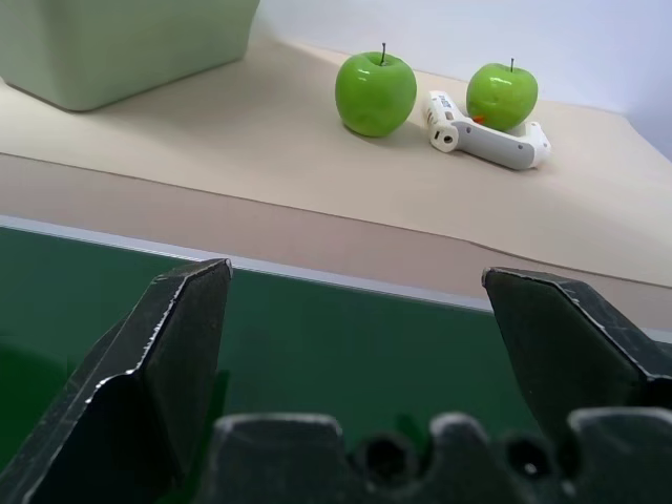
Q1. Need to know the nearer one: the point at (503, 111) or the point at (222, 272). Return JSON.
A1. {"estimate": "point at (222, 272)"}

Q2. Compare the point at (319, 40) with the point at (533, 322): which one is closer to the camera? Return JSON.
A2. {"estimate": "point at (533, 322)"}

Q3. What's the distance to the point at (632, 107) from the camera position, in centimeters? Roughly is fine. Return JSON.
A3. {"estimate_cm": 57}

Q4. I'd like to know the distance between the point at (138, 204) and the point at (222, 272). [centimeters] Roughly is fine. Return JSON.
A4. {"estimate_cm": 18}

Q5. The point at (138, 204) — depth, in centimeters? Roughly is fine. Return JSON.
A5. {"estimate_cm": 25}

